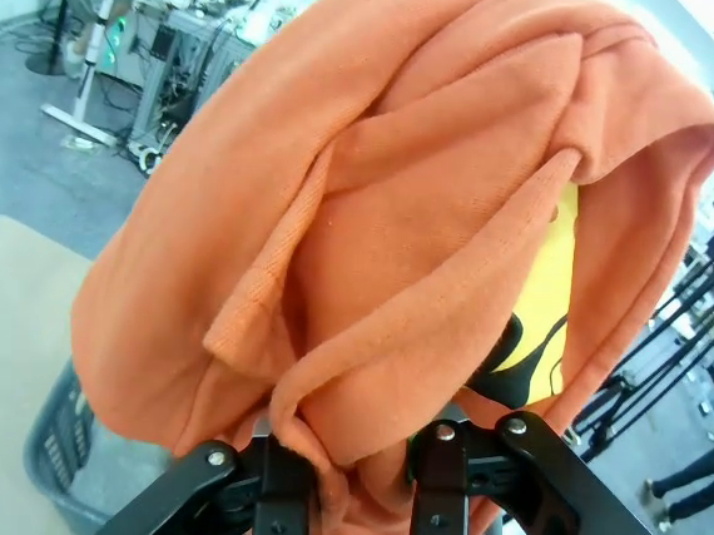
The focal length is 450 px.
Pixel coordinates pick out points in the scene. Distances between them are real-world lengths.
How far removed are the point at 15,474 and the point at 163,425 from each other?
0.832 ft

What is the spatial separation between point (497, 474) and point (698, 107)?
0.097m

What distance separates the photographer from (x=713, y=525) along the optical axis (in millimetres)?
1989

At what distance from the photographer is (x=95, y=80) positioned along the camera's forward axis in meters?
2.166

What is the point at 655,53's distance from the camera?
7.8cm

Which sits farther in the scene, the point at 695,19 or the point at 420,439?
the point at 695,19

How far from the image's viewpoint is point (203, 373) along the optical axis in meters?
0.121

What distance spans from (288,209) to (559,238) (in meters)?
0.064

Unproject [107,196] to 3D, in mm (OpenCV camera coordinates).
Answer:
(-1036, -294, 1677)

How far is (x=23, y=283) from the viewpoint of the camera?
0.364 meters

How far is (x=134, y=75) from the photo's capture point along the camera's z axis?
2255mm

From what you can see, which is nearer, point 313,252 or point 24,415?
point 313,252

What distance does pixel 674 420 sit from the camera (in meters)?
2.742

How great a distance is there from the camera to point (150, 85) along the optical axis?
5.685 ft

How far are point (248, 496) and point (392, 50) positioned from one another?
10.6 cm

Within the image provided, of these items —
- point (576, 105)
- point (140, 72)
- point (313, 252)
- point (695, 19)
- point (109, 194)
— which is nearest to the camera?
point (576, 105)

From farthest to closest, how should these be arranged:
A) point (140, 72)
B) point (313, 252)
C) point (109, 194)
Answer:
point (140, 72), point (109, 194), point (313, 252)

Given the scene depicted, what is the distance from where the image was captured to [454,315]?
0.088 m

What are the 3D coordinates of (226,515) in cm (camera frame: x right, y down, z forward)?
(-3.2, 6.0, 9.6)

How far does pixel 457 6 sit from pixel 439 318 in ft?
0.227

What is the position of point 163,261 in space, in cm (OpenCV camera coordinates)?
(-4.8, -0.2, 10.6)

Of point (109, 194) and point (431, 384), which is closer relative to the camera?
point (431, 384)

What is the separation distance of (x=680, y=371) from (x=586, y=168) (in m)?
1.099
